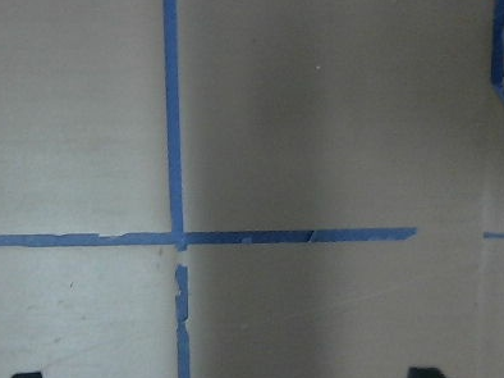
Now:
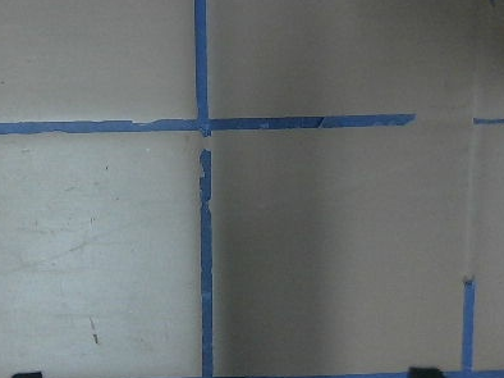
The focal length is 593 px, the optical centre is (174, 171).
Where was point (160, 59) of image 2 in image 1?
[130, 167]
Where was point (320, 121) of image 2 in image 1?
[310, 234]
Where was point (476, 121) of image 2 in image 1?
[486, 235]
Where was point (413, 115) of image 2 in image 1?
[415, 229]
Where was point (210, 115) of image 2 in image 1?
[186, 229]
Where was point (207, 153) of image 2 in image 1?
[183, 268]
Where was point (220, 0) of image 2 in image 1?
[197, 103]
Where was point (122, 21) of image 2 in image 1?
[87, 125]
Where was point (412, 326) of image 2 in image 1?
out of view
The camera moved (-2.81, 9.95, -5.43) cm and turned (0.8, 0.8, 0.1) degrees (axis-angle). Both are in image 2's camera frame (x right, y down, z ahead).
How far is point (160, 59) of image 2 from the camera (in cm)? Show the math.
Match in image 1: (130, 167)
Lens distortion: small
Without the rotation = (130, 167) rotated by (-0.8, -0.8, -0.1) degrees = (122, 175)
Parallax in y = 175 − 59 = 116 px
Pixels from centre = 175 − 171 = 4 px
Depth = (focal length × move down − pixels from centre × move ahead) ÷ parallax = (593 × 9.95 − 4 × (-5.43)) ÷ 116 = (5900.35 − (-21.72)) ÷ 116 = 5922.07 ÷ 116 = 51.1 cm
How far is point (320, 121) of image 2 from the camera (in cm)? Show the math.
Match in image 1: (310, 234)
Lens distortion: small
Without the rotation = (310, 234) rotated by (-0.8, -0.8, -0.1) degrees = (302, 242)
Parallax in y = 242 − 121 = 121 px
Pixels from centre = 242 − 171 = 71 px
Depth = (focal length × move down − pixels from centre × move ahead) ÷ parallax = (593 × 9.95 − 71 × (-5.43)) ÷ 121 = (5900.35 − (-385.53)) ÷ 121 = 6285.88 ÷ 121 = 51.9 cm
